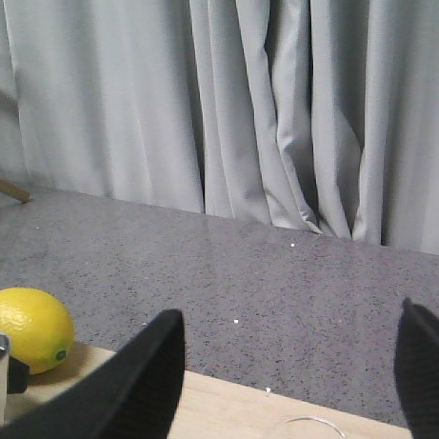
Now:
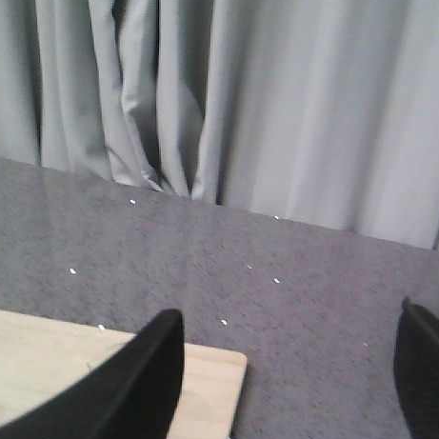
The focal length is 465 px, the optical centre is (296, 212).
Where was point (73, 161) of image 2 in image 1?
[234, 207]
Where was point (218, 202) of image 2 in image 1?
[383, 242]
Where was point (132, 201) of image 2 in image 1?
[292, 244]
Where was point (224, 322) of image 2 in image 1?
hidden
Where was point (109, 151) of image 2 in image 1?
[267, 194]
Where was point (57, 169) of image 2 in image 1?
[220, 216]
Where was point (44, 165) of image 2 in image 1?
[208, 212]
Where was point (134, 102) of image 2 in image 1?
[290, 138]
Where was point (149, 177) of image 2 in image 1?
[307, 218]
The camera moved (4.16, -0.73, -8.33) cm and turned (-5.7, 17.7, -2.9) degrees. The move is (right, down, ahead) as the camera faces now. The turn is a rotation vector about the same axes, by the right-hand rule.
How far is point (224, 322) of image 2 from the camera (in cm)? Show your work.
Same point in image 1: hidden, so can't triangulate
Estimated depth ≈ 49.5 cm
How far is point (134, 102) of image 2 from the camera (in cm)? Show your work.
Same point in image 1: (290, 138)
Lens distortion: small
Corrected for the turn = (290, 138) rotated by (5.7, -17.7, 2.9) degrees = (145, 80)
Shift in y = 80 - 102 = -22 px
Pixels from centre = 80 - 212 = -132 px
Depth = (focal length · move down - pixels from centre · move ahead) / shift = (465 · (-0.73) - (-132) · (-8.33)) / (-22) = (-339.45 - 1099.56) / (-22) = -1439.01 / (-22) = 65.4 cm
